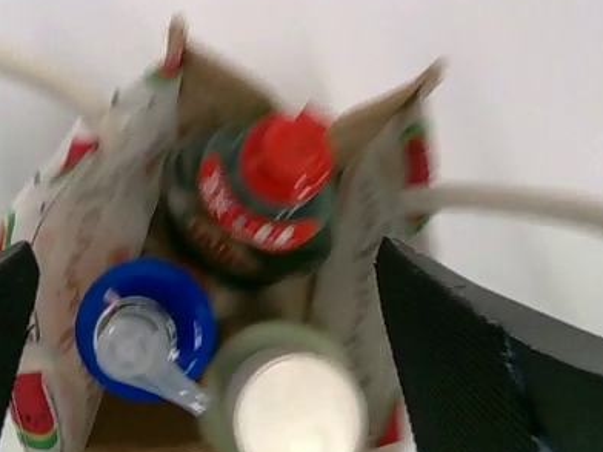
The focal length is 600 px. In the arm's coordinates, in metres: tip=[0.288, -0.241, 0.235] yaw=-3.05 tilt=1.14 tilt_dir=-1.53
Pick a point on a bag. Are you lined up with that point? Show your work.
Bag: at (86, 208)
Spot straight below the gripper: (186, 285)
Offset right in the image: about -0.042 m
Offset up in the image: about 0.033 m
Image right, in the arm's axes = (cos(yaw), sin(yaw)) = (cos(-3.05), sin(-3.05)) = (-0.996, -0.091)
Image up, in the arm's axes = (-sin(yaw), cos(yaw)) = (0.091, -0.996)
Move = offset right * image right + offset up * image up = -0.042 * (-0.996, -0.091) + 0.033 * (0.091, -0.996) = (0.045, -0.029) m
New position = tip + move = (0.288, -0.241) + (0.045, -0.029) = (0.333, -0.270) m
Distance to move = sqrt(0.045^2 + (-0.029)^2) = 0.054 m
Lined up (within 0.02 m)? 0.054 >= 0.02, so no
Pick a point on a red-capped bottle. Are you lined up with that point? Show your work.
Red-capped bottle: at (246, 191)
Spot straight below the gripper: (186, 285)
Offset right in the image: about 0.020 m
Offset up in the image: about 0.030 m
Image right, in the arm's axes = (cos(yaw), sin(yaw)) = (cos(-3.05), sin(-3.05)) = (-0.996, -0.091)
Image up, in the arm's axes = (-sin(yaw), cos(yaw)) = (0.091, -0.996)
Move = offset right * image right + offset up * image up = 0.020 * (-0.996, -0.091) + 0.030 * (0.091, -0.996) = (-0.017, -0.032) m
New position = tip + move = (0.288, -0.241) + (-0.017, -0.032) = (0.271, -0.273) m
Distance to move = sqrt((-0.017)^2 + (-0.032)^2) = 0.036 m
Lined up (within 0.02 m)? 0.036 >= 0.02, so no
